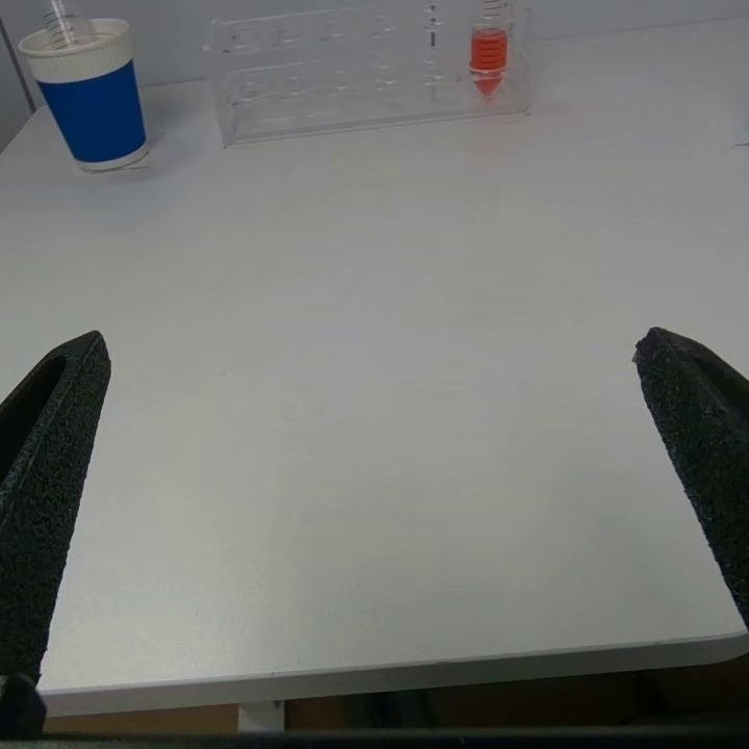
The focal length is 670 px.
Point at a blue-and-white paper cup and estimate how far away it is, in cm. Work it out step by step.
Location: (85, 71)
Opposite edges: (75, 45), (103, 170)
Apparent size = sqrt((103 - 75)^2 + (170 - 45)^2) = 128 px
Real size ≈ 9.0 cm
Depth = focal length * real size / apparent size = 670 * 9.0 / 128 = 47.1 cm
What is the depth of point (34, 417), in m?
0.098
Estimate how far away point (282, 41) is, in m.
0.604
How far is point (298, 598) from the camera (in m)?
0.230
